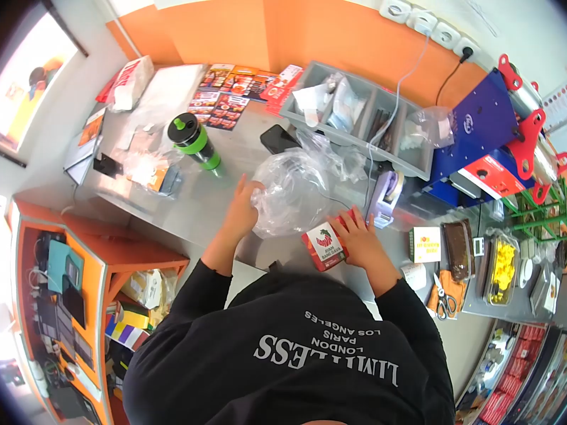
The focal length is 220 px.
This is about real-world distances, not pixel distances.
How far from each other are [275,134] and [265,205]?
25.8cm

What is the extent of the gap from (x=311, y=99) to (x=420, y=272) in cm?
62.7

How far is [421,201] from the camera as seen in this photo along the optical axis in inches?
27.16

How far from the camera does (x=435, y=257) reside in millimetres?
543

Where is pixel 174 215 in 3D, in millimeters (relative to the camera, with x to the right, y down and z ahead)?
(-921, 23, 1665)

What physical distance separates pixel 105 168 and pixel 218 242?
666mm

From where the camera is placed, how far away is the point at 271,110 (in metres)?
0.695

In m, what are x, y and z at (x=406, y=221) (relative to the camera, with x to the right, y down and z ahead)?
(0.621, 0.043, 0.973)

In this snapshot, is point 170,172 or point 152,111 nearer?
point 170,172

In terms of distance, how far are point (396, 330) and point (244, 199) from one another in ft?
1.318

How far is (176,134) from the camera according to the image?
18.24 inches

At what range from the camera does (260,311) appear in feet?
0.862

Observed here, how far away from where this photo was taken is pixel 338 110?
0.589 metres

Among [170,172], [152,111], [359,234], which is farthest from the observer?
[152,111]

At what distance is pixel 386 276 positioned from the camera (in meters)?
0.406

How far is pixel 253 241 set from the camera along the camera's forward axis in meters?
0.752

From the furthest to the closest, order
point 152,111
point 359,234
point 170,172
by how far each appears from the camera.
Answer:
point 152,111
point 170,172
point 359,234

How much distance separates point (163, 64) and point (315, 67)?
0.733m

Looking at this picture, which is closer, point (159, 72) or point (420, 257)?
point (420, 257)

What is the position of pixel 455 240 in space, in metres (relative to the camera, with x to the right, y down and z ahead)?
(0.586, 0.094, 0.565)

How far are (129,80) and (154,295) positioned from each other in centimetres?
113.6

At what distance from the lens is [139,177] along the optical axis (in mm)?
595
